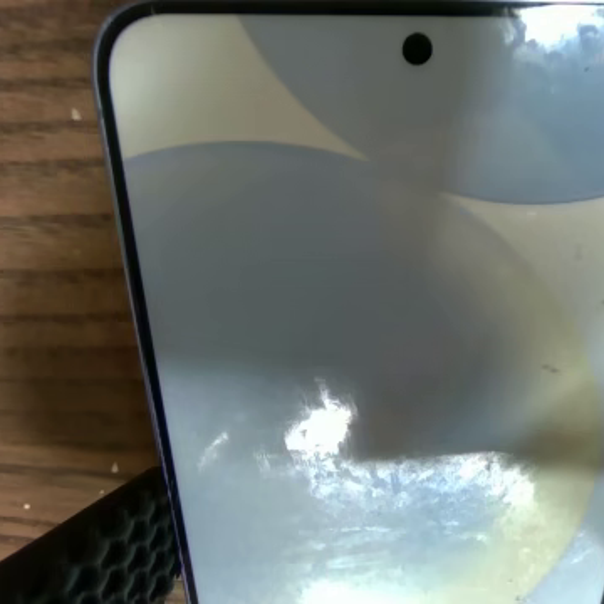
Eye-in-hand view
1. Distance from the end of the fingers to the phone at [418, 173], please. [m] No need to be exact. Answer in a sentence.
The phone at [418, 173] sits 0.06m from the gripper's fingertips.
